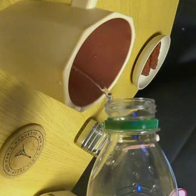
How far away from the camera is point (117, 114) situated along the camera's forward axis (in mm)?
105

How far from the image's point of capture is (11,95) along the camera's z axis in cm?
22.8

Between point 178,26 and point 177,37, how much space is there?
0.248 feet

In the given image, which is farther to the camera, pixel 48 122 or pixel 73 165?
pixel 73 165

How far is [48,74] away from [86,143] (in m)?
0.346

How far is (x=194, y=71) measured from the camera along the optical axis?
0.776 metres

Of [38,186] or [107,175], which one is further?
[38,186]

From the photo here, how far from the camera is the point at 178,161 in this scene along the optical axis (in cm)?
62.5

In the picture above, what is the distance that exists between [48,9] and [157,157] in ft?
0.410

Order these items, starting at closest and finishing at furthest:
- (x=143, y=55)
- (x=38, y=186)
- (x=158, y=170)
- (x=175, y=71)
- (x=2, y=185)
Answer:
(x=158, y=170), (x=2, y=185), (x=38, y=186), (x=143, y=55), (x=175, y=71)

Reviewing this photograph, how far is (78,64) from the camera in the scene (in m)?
0.161

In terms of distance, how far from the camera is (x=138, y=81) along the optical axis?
56.1 centimetres

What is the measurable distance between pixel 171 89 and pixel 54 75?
72.8cm

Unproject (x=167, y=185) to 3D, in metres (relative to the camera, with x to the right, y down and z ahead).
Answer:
(0.037, 0.053, 0.090)

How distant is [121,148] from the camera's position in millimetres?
100

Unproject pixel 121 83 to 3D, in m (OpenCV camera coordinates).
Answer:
(0.064, -0.048, 0.536)

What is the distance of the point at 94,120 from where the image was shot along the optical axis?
44.5cm

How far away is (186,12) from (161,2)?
53.5cm

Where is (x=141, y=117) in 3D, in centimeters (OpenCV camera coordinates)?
(2.3, 1.2, 10.1)

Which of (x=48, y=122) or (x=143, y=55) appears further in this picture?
(x=143, y=55)

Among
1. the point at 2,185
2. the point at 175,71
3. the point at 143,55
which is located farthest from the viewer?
the point at 175,71

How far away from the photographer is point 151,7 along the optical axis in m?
0.420

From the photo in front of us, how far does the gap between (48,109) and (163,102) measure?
0.537 meters
